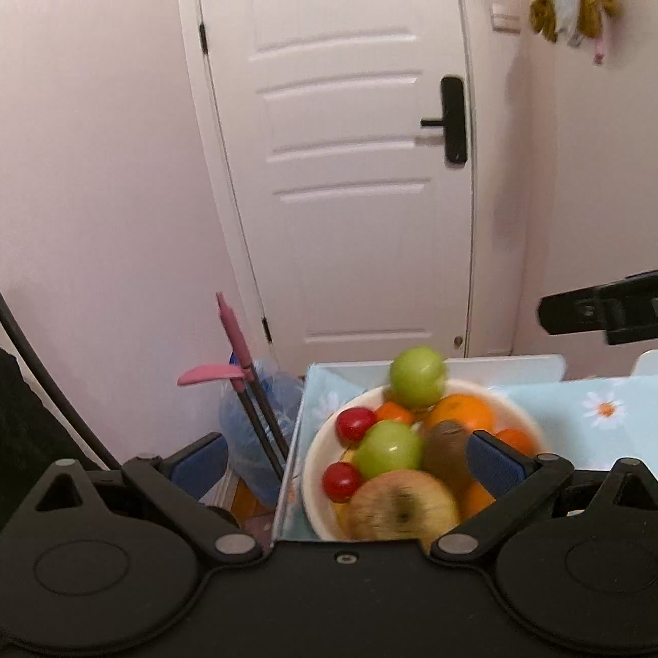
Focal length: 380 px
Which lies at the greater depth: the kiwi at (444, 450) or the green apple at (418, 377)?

green apple

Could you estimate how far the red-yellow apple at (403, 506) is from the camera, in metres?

0.223

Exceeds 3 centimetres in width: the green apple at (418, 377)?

yes

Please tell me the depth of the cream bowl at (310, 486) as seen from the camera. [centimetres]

28.2

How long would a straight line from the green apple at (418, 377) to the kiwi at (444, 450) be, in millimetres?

75

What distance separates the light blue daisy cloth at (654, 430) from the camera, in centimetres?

29.9

